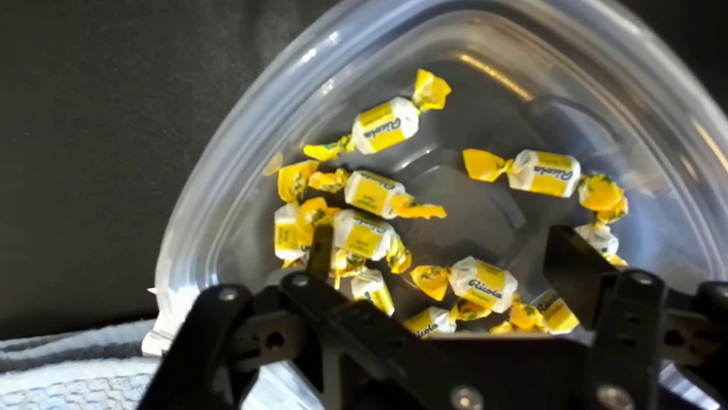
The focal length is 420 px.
### Verify: the point at <122, 335> has smaller depth from the camera than the point at <237, 193>. Return a boolean.
false

### Length of the straight line joining the point at <122, 335> and the point at <293, 217>?
117 mm

### What's the range from the camera to the point at <383, 154>?
171 mm

### Looking at this photo, is the point at <46, 366> or the point at <586, 214> farther from where the picture was taken?
the point at <46, 366>

### Estimate how far from the lens the point at <583, 341> is.
182 mm

### What distance separates the point at <293, 217> from the camera?
171 mm

